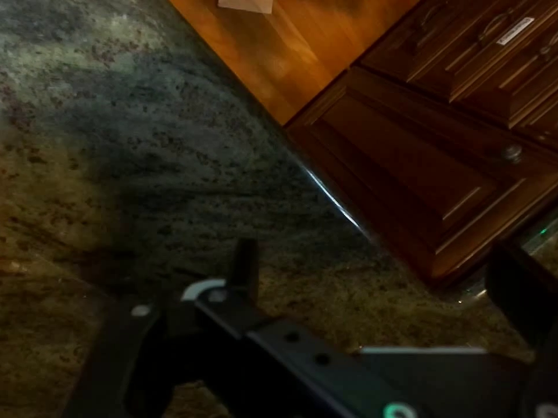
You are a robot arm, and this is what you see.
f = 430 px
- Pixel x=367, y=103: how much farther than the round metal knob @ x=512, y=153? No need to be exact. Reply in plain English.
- Behind the round metal knob @ x=512, y=153, at a greater camera distance, sits pixel x=367, y=103, by 396 millimetres.
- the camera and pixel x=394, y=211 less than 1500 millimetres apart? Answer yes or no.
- yes
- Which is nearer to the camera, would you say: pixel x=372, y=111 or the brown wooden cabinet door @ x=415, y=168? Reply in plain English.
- Measured from the camera, the closer of pixel x=372, y=111 and the brown wooden cabinet door @ x=415, y=168 is the brown wooden cabinet door @ x=415, y=168.
